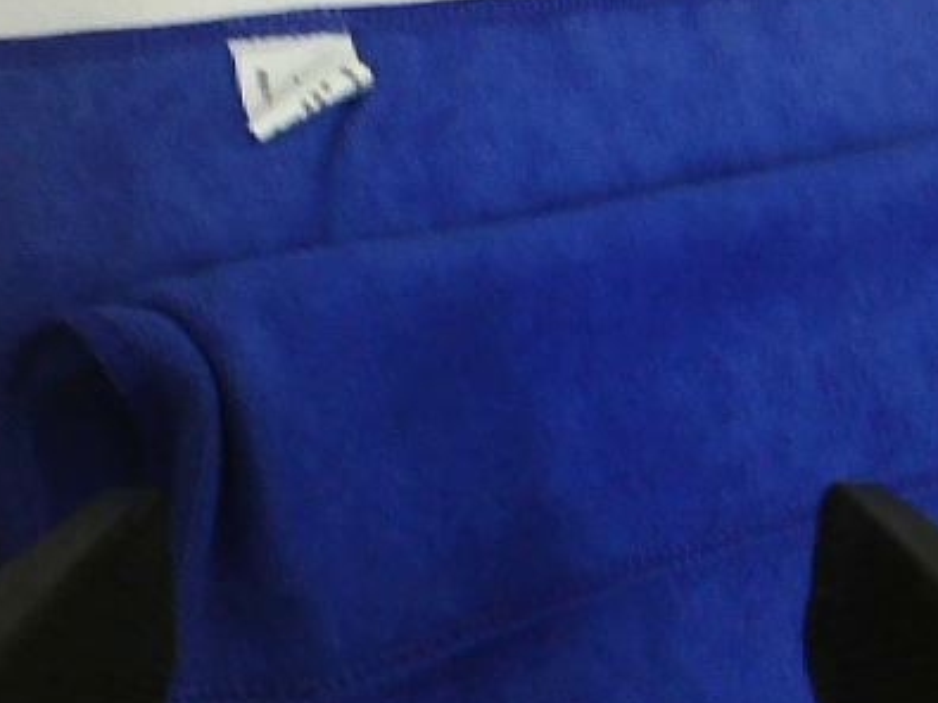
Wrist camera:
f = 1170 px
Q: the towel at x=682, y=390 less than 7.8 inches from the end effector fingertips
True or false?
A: True.
